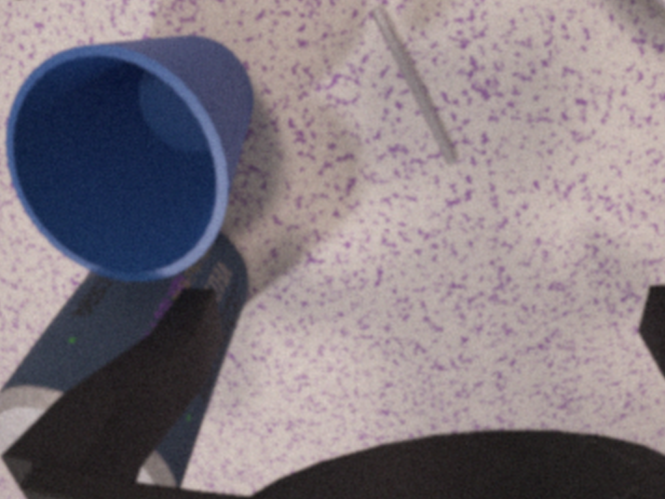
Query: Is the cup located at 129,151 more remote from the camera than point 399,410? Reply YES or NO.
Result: NO
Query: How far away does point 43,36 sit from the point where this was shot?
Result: 21.3 cm
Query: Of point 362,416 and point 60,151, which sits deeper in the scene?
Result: point 362,416
